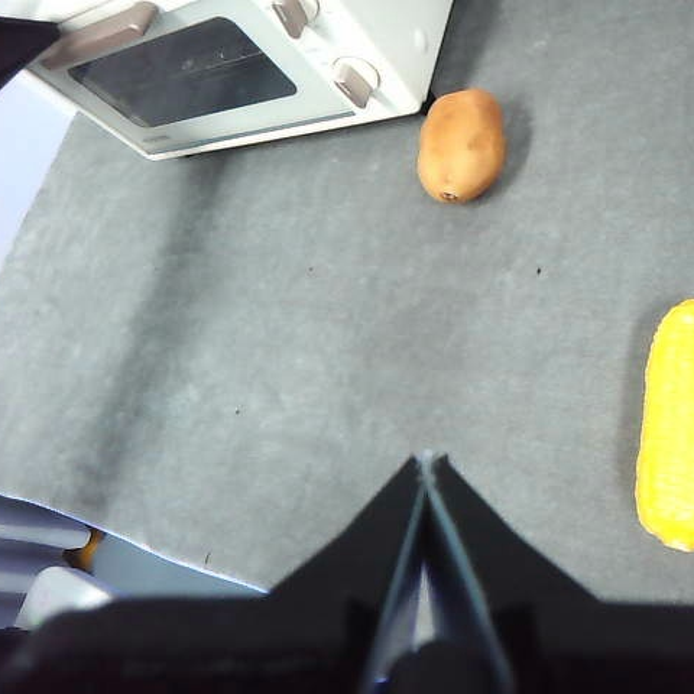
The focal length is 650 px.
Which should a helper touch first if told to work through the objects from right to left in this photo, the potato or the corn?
The corn.
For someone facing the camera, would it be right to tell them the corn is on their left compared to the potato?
Yes.
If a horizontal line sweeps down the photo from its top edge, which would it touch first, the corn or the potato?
The potato.
